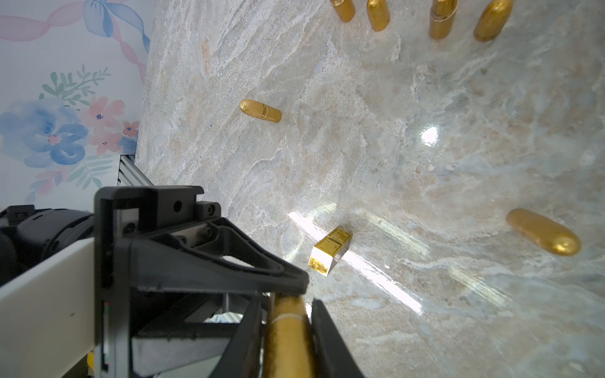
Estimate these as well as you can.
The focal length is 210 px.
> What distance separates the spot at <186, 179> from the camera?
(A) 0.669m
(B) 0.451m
B
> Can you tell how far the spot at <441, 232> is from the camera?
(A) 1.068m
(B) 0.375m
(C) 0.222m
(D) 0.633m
C
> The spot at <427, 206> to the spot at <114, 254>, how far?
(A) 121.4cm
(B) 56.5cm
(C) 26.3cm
C
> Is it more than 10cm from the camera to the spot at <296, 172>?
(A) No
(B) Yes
B
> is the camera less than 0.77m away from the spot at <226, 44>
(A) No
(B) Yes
B
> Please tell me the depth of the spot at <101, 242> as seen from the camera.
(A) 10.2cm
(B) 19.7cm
A
